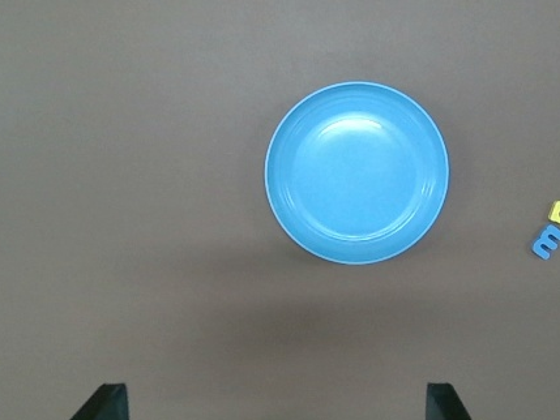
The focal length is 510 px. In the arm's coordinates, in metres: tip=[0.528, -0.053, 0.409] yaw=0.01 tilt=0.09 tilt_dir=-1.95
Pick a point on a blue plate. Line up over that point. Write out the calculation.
Blue plate: pixel (357, 159)
Where the gripper would land: (314, 197)
Offset right in the picture ≈ 0.047 m
Offset up in the picture ≈ 0.042 m
Picture right, in the arm's axes = (cos(yaw), sin(yaw)) = (cos(0.01), sin(0.01)) = (1.000, 0.010)
Picture up, in the arm's axes = (-sin(yaw), cos(yaw)) = (-0.010, 1.000)
Move = offset right * picture right + offset up * picture up = 0.047 * (1.000, 0.010) + 0.042 * (-0.010, 1.000) = (0.047, 0.042) m
New position = tip + move = (0.528, -0.053) + (0.047, 0.042) = (0.575, -0.011) m
Length of the move = sqrt(0.047^2 + 0.042^2) = 0.063 m
Lined up before moving (within 0.02 m)? 0.063 >= 0.02, so no
